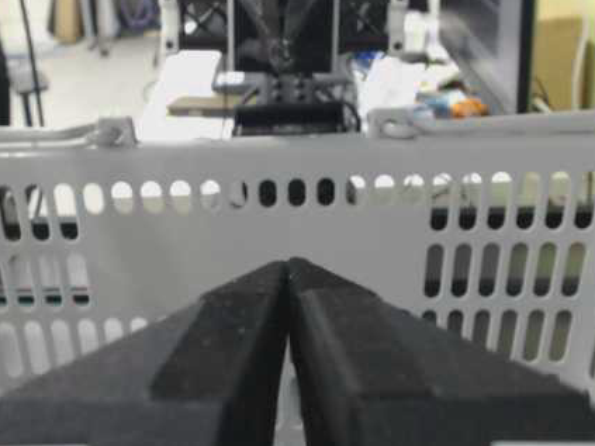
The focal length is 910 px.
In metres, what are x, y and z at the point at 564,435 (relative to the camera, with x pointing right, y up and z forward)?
(0.023, -0.018, 0.079)

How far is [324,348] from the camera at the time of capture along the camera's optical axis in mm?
106

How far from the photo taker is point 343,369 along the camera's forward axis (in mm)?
96

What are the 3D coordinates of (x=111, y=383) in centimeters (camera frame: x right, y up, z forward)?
(-1.8, -1.6, 9.0)

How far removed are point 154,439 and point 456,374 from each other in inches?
1.24

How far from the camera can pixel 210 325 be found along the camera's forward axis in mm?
112

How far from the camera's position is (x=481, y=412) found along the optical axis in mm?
83

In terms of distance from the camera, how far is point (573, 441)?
8.1cm

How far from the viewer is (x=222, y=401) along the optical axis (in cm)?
8.7

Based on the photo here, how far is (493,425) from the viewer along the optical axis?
81 millimetres

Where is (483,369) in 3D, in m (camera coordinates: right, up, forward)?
(0.019, -0.015, 0.094)

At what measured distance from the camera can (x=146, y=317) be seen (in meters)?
0.498

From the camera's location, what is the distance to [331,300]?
124 millimetres

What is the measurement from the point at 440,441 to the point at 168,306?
424 mm
